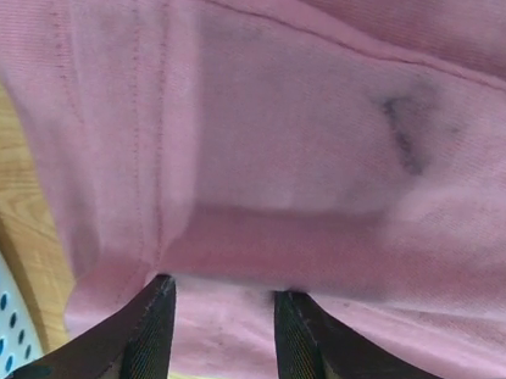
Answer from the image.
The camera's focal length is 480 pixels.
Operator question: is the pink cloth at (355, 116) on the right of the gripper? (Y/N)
Y
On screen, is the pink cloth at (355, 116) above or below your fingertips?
above
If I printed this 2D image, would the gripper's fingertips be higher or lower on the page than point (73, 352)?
higher
